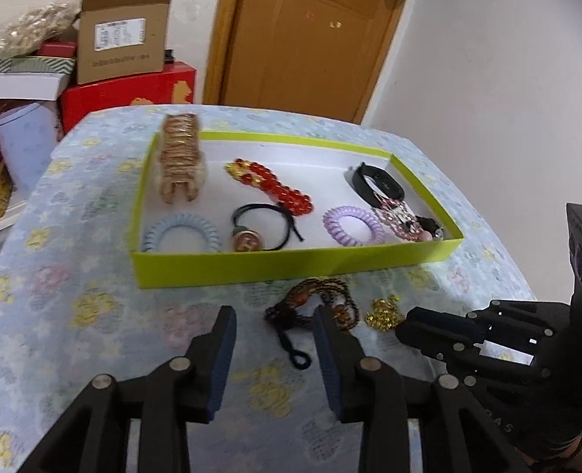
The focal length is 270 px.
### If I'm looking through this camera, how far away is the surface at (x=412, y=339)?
That's 0.155 m.

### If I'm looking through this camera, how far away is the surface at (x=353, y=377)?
That's 0.074 m.

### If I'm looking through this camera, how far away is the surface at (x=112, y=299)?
That's 0.131 m.

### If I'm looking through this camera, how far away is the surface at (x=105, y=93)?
That's 0.498 m.

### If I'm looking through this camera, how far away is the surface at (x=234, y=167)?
That's 0.241 m.

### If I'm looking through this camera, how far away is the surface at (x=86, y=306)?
That's 0.122 m.

